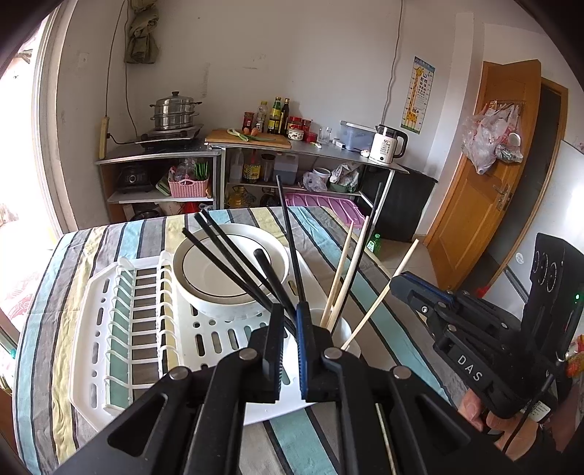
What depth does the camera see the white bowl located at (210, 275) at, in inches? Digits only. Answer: 10.8
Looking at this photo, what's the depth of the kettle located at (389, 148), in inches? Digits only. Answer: 44.0
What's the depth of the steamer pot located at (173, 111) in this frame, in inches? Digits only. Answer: 35.8
